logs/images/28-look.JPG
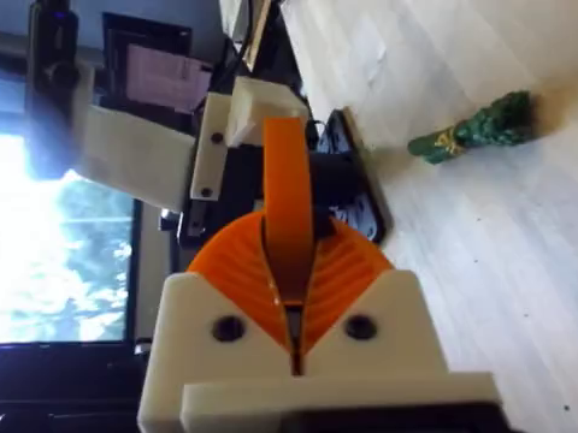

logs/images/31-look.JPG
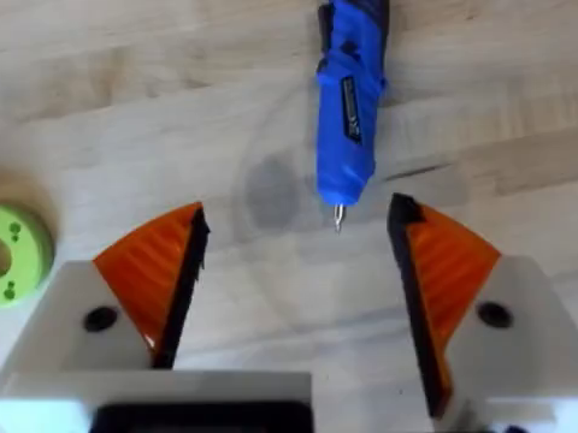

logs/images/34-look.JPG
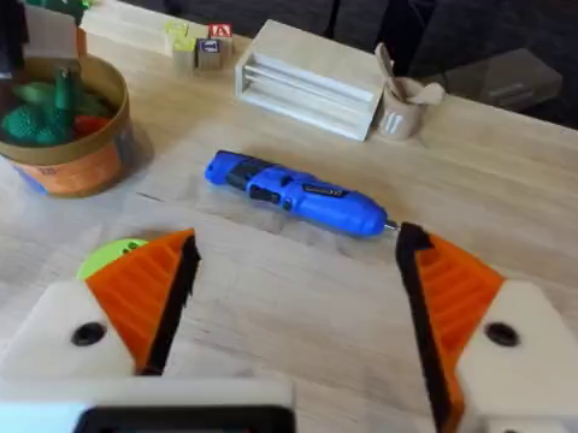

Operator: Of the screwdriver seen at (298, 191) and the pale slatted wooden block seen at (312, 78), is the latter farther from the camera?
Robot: yes
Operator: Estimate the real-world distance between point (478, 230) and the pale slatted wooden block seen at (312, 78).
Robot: 27.5 cm
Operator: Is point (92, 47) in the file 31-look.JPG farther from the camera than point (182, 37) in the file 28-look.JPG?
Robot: no
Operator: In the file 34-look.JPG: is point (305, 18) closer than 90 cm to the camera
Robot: no
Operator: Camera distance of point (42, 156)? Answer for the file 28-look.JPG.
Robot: 33.0 cm
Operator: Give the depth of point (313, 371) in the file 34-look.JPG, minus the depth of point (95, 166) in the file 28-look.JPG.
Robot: 8.3 cm
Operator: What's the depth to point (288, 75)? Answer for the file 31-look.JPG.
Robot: 40.0 cm
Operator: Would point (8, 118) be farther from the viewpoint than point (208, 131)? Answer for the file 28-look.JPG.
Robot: yes
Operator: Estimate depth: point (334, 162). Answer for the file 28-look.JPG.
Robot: 50.4 cm
